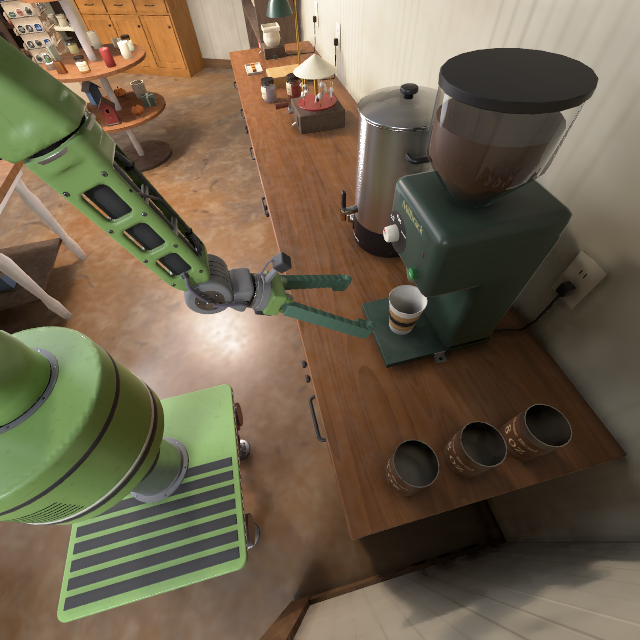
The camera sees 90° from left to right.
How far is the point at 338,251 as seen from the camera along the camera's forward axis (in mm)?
1054

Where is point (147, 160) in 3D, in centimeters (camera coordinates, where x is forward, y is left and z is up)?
(320.3, 174.0, 160.9)

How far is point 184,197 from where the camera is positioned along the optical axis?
2.848 m

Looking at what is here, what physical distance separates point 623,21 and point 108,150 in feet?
2.564

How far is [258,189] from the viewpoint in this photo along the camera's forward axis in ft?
9.379

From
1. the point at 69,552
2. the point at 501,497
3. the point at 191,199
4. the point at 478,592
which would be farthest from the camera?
the point at 191,199

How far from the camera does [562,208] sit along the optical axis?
1.675 feet

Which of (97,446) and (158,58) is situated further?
(158,58)

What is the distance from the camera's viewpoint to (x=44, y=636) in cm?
121.6

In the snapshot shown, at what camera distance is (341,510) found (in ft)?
4.602

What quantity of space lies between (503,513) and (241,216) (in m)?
2.539

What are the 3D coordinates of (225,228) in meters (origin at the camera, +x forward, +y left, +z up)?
(2.567, 0.764, 0.740)

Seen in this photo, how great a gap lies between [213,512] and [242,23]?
219.86 inches

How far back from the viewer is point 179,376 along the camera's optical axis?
1.823m

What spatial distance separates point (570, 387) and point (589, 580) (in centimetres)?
37.7

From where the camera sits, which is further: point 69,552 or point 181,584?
point 69,552

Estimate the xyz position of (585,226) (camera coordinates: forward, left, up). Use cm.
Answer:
(63.9, -53.4, 18.8)

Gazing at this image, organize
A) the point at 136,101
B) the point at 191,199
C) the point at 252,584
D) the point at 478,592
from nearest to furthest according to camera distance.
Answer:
the point at 478,592
the point at 252,584
the point at 191,199
the point at 136,101

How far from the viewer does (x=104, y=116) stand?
2.681 metres

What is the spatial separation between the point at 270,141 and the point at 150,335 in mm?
1352

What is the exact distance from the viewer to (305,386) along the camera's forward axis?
5.733 feet

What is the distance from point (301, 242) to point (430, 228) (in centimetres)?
63.5

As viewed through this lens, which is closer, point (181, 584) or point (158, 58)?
point (181, 584)
